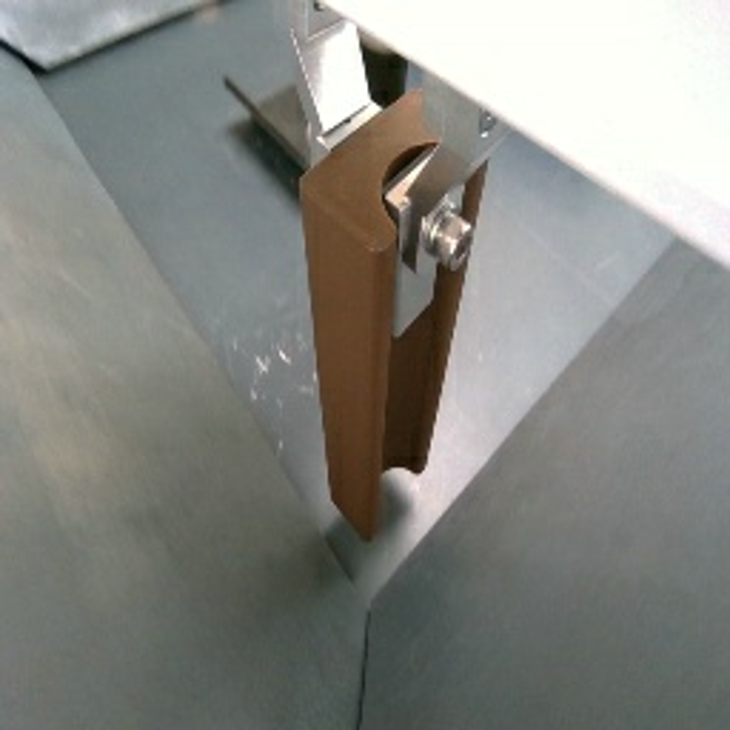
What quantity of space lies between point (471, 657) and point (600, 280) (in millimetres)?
259

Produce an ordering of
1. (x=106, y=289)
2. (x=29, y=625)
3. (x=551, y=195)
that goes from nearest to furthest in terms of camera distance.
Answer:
(x=29, y=625), (x=106, y=289), (x=551, y=195)

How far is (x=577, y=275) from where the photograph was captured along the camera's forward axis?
0.343m

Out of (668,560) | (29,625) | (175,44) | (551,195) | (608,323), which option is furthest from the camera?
(175,44)

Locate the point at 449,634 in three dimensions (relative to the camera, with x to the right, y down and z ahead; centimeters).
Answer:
(3.9, 8.5, 18.5)

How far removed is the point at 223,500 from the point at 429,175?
0.154m

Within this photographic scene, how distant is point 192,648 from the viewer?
156 millimetres

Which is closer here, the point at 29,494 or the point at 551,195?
the point at 29,494

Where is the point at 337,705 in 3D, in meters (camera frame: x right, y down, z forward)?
(-0.008, 0.103, 0.178)

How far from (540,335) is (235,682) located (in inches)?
10.10

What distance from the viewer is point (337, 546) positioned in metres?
0.249

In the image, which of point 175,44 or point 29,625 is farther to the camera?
point 175,44

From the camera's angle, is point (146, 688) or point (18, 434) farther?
point (18, 434)

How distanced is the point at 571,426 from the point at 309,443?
0.498ft

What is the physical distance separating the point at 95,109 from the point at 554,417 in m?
0.454

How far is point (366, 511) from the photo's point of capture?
0.198 metres

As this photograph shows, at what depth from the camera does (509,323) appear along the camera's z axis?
32.1 cm

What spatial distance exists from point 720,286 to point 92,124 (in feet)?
1.672

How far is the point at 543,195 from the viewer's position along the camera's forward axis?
0.383 metres

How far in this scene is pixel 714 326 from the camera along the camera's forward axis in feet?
0.789

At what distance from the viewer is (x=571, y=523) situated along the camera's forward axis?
0.193 metres

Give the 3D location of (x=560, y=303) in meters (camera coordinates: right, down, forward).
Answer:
(0.152, -0.034, 0.330)

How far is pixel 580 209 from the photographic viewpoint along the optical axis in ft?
1.233
